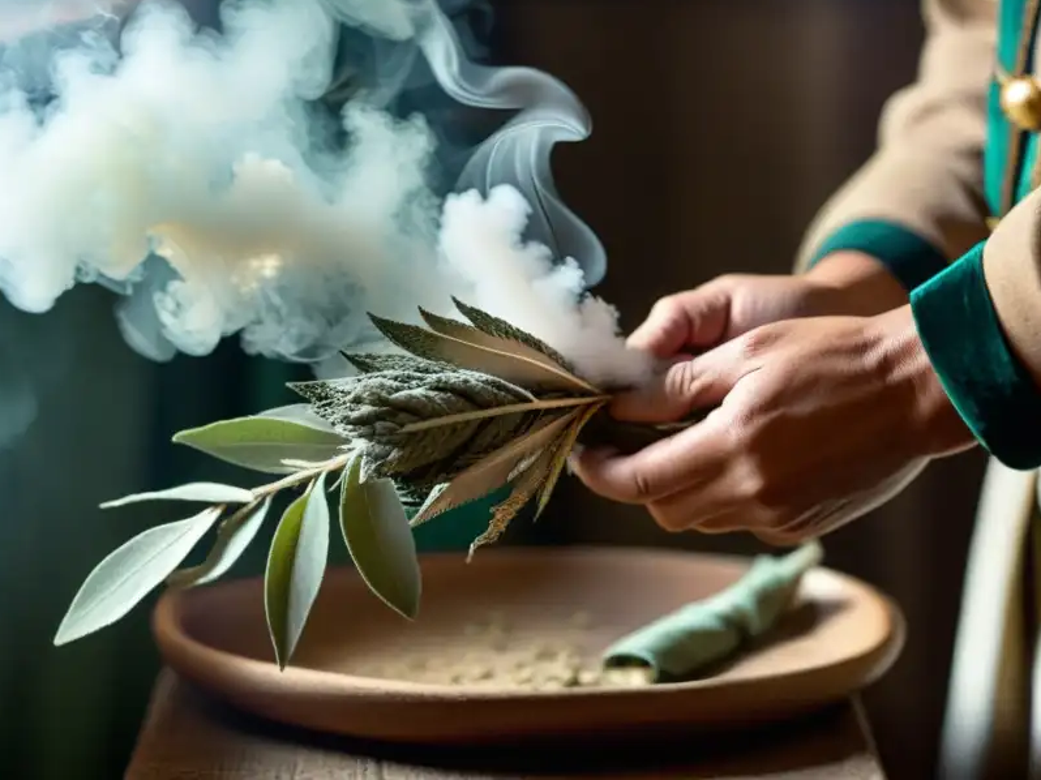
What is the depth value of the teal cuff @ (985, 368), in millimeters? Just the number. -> 896
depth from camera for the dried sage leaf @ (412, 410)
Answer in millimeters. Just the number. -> 895
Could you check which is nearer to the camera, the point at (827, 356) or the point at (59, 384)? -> point at (827, 356)
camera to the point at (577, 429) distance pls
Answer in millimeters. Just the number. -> 965
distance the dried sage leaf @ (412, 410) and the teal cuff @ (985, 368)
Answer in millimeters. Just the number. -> 238
